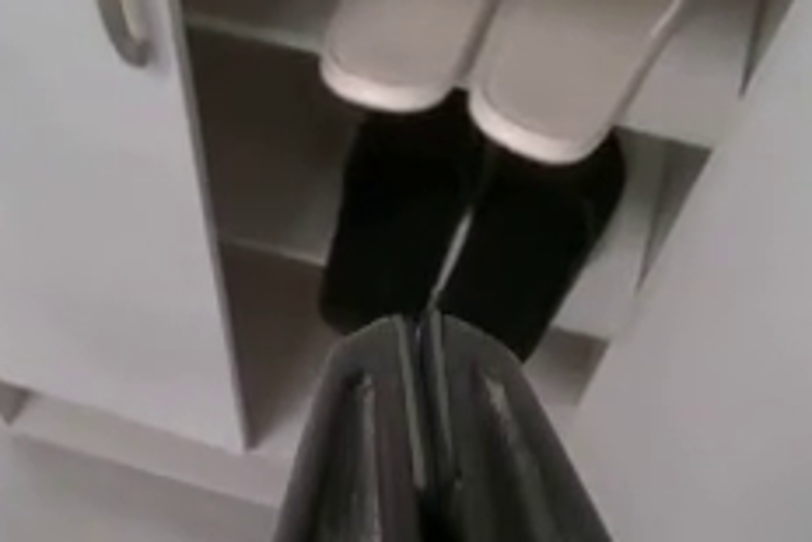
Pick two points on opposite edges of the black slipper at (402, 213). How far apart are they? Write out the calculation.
Physical span ≈ 8.7 cm
Edges: (342, 201), (455, 224)
Span in the image = √((455 − 342)² + (224 − 201)²) = 115 px
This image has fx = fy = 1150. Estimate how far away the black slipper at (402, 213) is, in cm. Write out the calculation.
Distance from the camera = focal length × physical span ÷ span in the image = 1150 × 8.7 ÷ 115 = 87.0 cm
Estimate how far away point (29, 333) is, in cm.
96.7
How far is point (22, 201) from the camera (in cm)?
74.9
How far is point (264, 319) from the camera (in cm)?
111.3
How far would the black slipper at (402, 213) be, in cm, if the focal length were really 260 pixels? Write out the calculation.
Distance from the camera = focal length × physical span ÷ span in the image = 260 × 8.7 ÷ 115 = 19.7 cm
